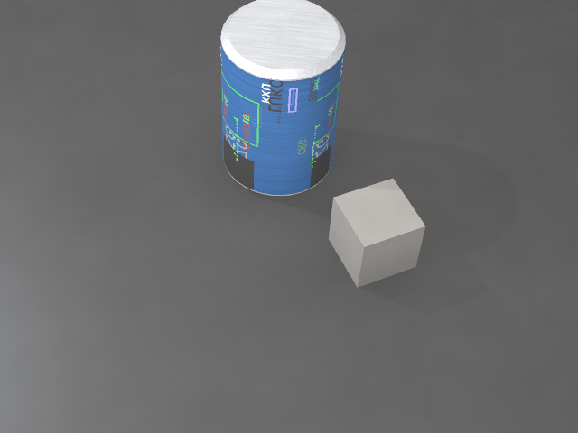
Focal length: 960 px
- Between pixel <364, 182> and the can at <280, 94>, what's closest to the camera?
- The can at <280, 94>.
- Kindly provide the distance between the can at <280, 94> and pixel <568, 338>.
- 223 mm.
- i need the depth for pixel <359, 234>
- 562 mm.
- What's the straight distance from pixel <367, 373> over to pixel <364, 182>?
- 145 mm.
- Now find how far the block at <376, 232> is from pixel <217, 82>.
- 199 mm.
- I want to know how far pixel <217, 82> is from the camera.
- 697 mm.
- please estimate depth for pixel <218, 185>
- 635 mm.
